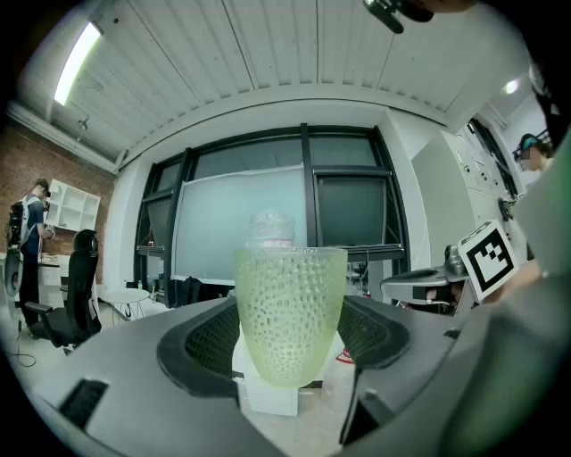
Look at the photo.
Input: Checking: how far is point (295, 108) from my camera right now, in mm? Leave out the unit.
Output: 1191
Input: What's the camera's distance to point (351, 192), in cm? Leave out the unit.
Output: 129.3
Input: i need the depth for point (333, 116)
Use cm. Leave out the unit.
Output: 124.6
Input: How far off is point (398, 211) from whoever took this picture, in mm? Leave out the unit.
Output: 1085
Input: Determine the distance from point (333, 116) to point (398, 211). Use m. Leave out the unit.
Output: 1.272
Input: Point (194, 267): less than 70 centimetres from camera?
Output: No.
